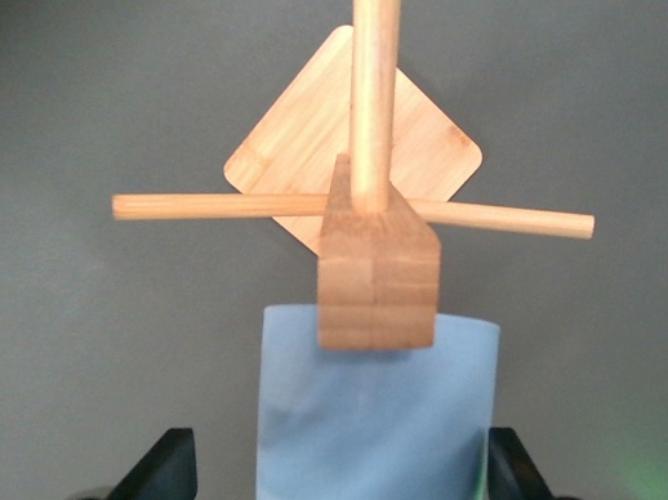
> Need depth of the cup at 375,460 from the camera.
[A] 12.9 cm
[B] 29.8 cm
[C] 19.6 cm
A
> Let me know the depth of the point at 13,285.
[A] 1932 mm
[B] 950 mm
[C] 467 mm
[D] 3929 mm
C
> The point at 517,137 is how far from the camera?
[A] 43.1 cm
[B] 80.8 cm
A
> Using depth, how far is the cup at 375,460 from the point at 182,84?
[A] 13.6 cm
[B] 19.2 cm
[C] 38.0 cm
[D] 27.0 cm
C
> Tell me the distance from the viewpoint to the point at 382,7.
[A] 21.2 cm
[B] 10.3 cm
B
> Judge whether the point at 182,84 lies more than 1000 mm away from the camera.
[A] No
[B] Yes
A
